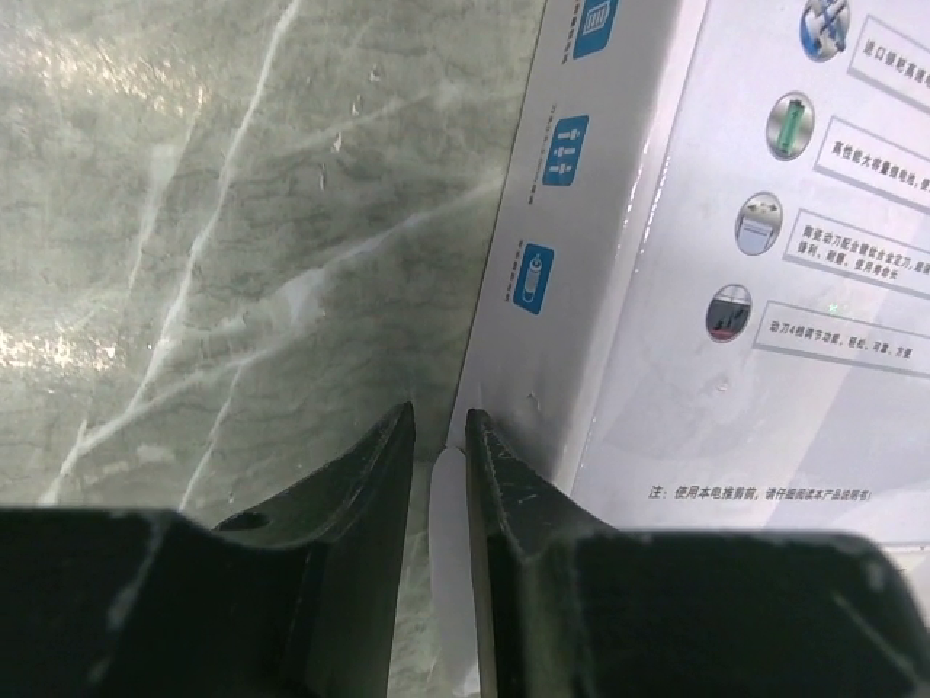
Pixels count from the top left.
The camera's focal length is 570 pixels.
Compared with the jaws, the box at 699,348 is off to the right.
